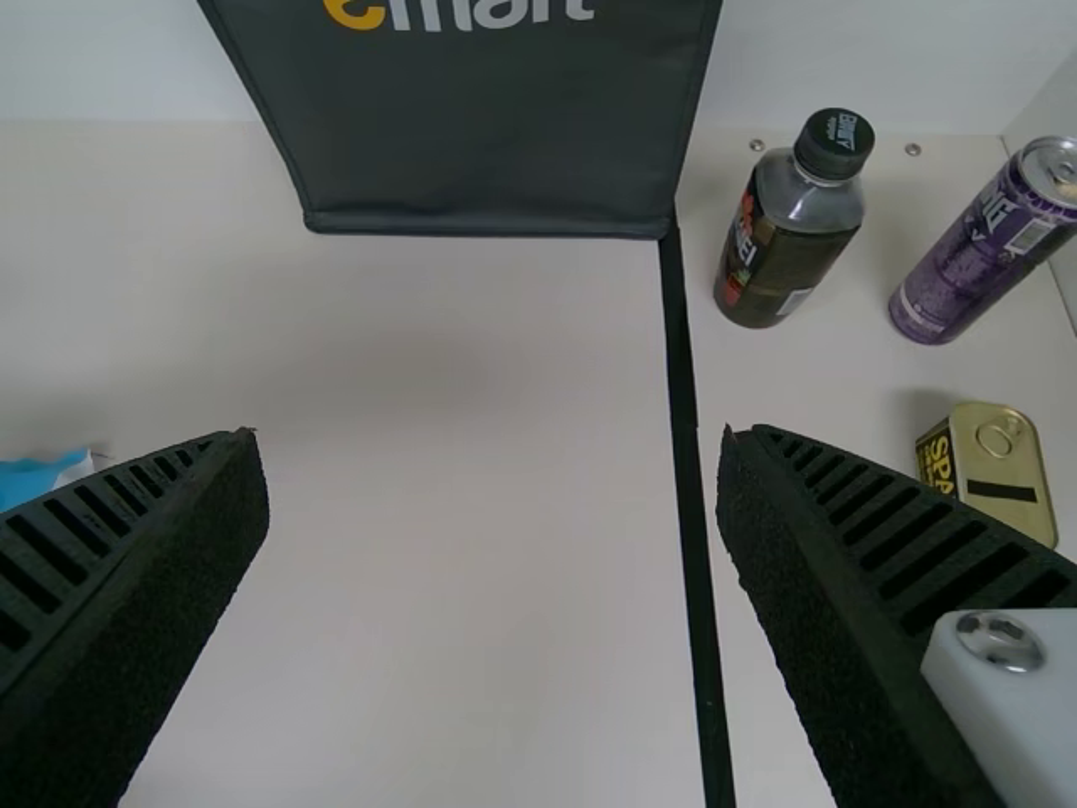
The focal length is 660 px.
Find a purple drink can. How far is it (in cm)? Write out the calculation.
Location: (1022, 217)
Edges: (966, 211), (1023, 277)
Apparent size = sqrt((1023 - 966)**2 + (277 - 211)**2) = 87 px
True size ~ 5.5 cm
Depth = focal length * true size / apparent size = 660 * 5.5 / 87 = 41.7 cm
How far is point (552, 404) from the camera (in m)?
0.48
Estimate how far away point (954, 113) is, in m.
0.58
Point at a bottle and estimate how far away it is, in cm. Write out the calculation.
Location: (798, 217)
Edges: (742, 196), (850, 239)
Apparent size = sqrt((850 - 742)**2 + (239 - 196)**2) = 116 px
True size ~ 7.2 cm
Depth = focal length * true size / apparent size = 660 * 7.2 / 116 = 41.0 cm
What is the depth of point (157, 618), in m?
0.08
